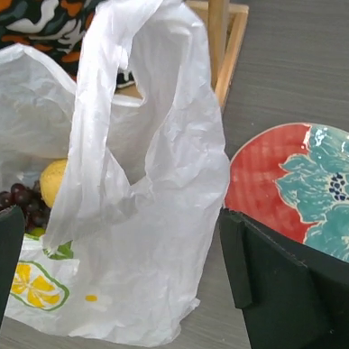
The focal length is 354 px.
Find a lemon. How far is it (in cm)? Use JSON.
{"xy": [53, 179], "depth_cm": 42.7}
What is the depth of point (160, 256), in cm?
28.8
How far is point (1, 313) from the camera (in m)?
0.13
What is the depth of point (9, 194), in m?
0.47
